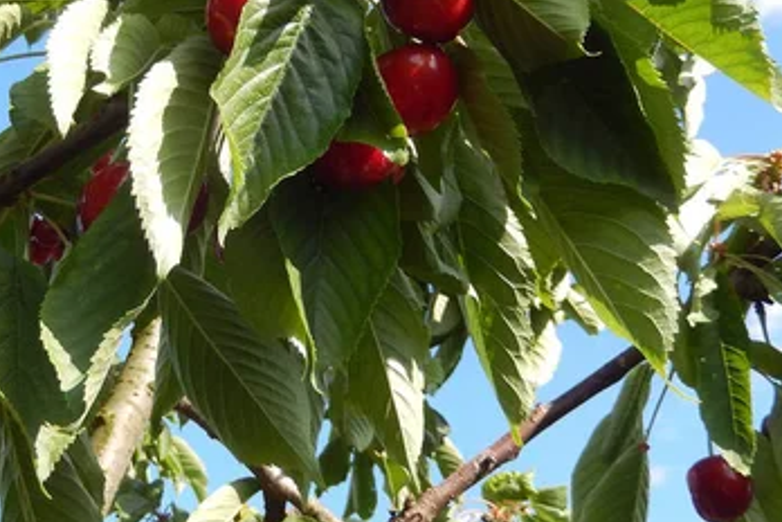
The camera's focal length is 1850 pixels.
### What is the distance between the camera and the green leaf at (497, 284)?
In this image, the depth of the green leaf at (497, 284) is roughly 0.424 m.

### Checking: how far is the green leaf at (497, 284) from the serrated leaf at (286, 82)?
The green leaf at (497, 284) and the serrated leaf at (286, 82) are 0.087 m apart.

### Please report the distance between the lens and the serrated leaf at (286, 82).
The serrated leaf at (286, 82) has a depth from the camera of 0.369 m.

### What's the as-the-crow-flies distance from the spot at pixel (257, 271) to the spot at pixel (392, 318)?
The vector from the spot at pixel (257, 271) to the spot at pixel (392, 318) has a length of 0.039 m.

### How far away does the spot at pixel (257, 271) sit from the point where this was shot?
The camera's distance to the spot at pixel (257, 271) comes out to 0.405 m.

